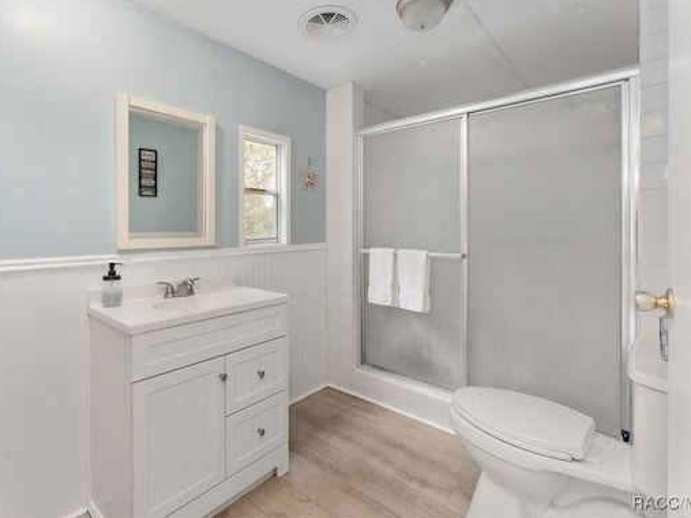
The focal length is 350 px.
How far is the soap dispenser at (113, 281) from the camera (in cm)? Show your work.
Endpoints: (112, 261), (112, 307)
Physical size: about 19.7 cm
Size in pixels = 307 - 261 = 46 px
Distance = focal length * physical size / size in pixels = 350 * 19.7 / 46 = 149.9 cm
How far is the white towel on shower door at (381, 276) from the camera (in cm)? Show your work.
Endpoints: (382, 247), (380, 305)
Physical size: about 39.3 cm
Size in pixels = sqrt((382 - 380)^2 + (305 - 247)^2) = 58 px
Distance = focal length * physical size / size in pixels = 350 * 39.3 / 58 = 237.2 cm
